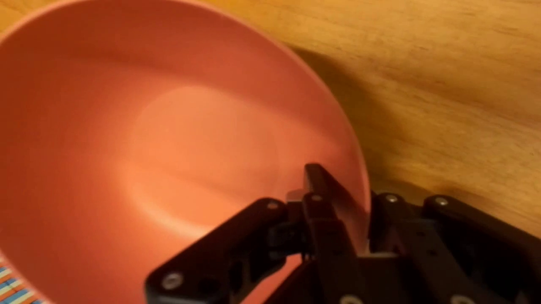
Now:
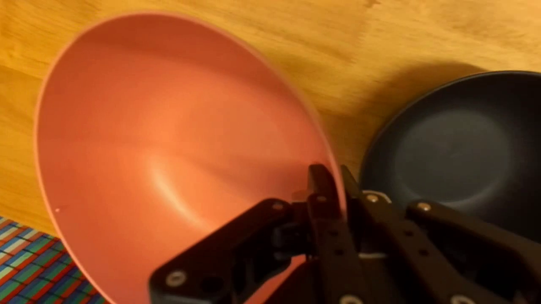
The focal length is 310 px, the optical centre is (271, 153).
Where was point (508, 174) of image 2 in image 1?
out of view
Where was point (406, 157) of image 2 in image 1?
out of view
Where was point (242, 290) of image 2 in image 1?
on the gripper
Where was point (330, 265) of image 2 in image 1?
on the gripper
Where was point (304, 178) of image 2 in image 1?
moved
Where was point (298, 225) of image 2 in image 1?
on the gripper
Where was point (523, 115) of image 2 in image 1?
out of view
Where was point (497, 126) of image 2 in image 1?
out of view
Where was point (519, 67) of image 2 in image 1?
out of view
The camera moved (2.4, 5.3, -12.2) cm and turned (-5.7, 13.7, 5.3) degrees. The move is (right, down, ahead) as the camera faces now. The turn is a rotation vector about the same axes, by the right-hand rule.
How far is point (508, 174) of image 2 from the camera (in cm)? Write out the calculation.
In image 1: out of view, so can't triangulate
Depth ≈ 27.7 cm
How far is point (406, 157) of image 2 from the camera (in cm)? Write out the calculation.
In image 1: out of view, so can't triangulate
Depth ≈ 28.9 cm
